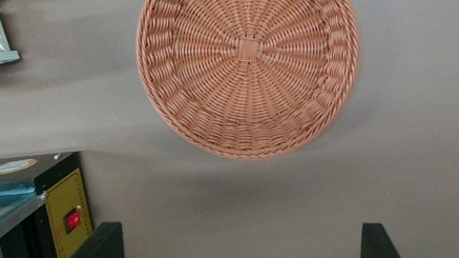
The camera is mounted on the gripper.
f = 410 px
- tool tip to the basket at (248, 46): 43.4 cm
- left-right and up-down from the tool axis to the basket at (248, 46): left: 2.4 cm and up: 5.6 cm
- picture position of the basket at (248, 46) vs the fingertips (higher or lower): higher
